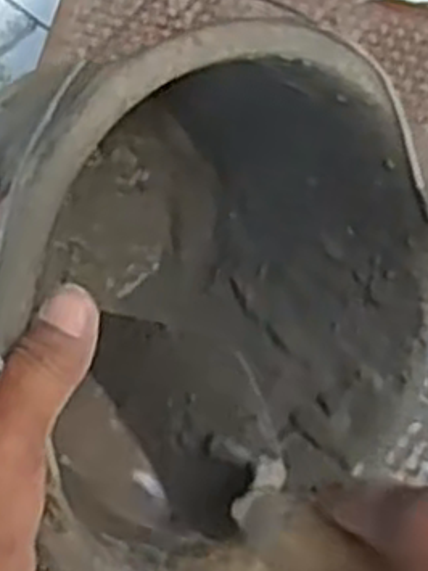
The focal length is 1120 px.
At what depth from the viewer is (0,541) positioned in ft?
1.107

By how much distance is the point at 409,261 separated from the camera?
1.648 feet

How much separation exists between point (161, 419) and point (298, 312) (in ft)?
0.320

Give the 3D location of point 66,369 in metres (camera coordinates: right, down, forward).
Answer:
(-0.047, 0.027, 0.363)

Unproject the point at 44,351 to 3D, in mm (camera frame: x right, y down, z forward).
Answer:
(-55, 21, 362)

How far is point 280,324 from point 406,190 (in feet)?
0.381

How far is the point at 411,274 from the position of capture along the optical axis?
50.7cm

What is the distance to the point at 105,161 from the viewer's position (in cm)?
56.4

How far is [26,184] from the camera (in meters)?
0.363

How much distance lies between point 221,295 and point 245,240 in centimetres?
3.4

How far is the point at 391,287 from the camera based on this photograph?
516 mm

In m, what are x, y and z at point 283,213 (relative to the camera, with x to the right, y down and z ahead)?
(0.034, -0.035, 0.545)

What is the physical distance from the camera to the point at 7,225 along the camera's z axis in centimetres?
36.1

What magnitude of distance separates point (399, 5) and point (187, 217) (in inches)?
9.34

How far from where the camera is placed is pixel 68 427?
505 millimetres

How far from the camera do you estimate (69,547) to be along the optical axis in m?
0.418
